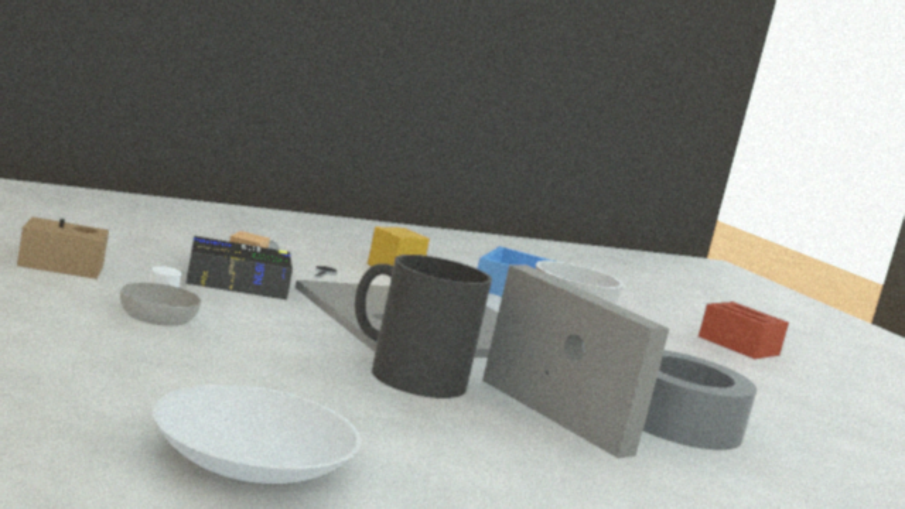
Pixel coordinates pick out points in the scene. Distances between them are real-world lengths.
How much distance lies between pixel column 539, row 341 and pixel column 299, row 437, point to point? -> 25.7cm
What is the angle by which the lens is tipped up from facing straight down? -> 78 deg
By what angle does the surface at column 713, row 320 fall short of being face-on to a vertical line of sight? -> 90 deg
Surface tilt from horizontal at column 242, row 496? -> 0 deg
